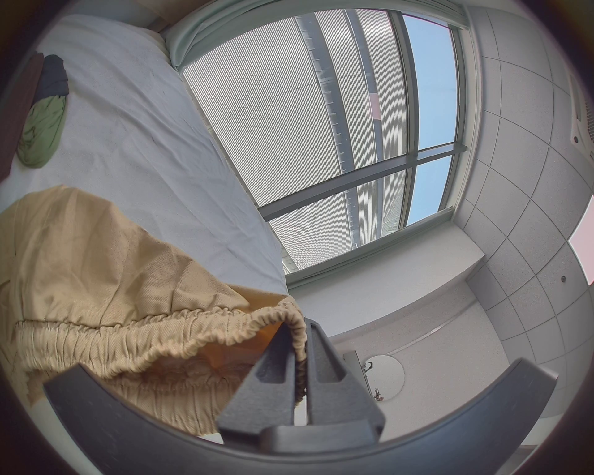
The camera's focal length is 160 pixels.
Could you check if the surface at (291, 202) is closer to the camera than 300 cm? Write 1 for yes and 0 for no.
1
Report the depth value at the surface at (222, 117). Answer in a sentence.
The range from the camera to the surface at (222, 117) is 85 cm.
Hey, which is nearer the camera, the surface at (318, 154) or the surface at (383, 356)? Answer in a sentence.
For the surface at (318, 154) versus the surface at (383, 356), closer to the camera is the surface at (318, 154).
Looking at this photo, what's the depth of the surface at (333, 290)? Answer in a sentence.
The depth of the surface at (333, 290) is 190 cm.
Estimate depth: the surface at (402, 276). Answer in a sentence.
Seen from the camera, the surface at (402, 276) lies at a depth of 172 cm.
